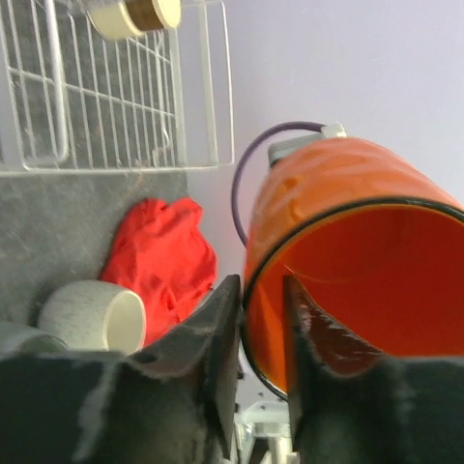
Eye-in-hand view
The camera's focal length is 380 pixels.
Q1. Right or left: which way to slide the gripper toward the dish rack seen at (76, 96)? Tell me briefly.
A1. left

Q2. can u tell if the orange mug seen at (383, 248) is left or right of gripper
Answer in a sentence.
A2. It's right for the orange mug seen at (383, 248).

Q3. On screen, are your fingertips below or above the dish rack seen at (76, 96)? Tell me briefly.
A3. In the 2D image, the fingertips are below the dish rack seen at (76, 96).

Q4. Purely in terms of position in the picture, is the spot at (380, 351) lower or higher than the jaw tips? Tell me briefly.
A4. In the picture, the spot at (380, 351) appears lower than the jaw tips.

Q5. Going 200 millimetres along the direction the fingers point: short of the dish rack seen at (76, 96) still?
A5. Yes

